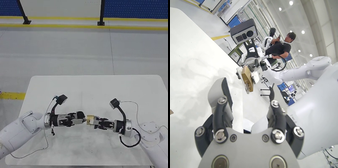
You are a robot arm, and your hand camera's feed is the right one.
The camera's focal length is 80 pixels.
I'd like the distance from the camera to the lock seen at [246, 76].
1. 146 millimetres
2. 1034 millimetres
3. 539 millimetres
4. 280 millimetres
1. 146 millimetres
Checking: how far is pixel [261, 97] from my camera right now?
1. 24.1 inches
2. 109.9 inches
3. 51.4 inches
2. 109.9 inches
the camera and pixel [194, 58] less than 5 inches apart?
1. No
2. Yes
1. No
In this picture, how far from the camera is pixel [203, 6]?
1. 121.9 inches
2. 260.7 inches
1. 121.9 inches
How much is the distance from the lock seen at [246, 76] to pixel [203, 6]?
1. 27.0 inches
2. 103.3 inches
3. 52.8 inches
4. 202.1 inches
4. 202.1 inches
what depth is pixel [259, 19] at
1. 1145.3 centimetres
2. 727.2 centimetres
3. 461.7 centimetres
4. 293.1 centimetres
3. 461.7 centimetres
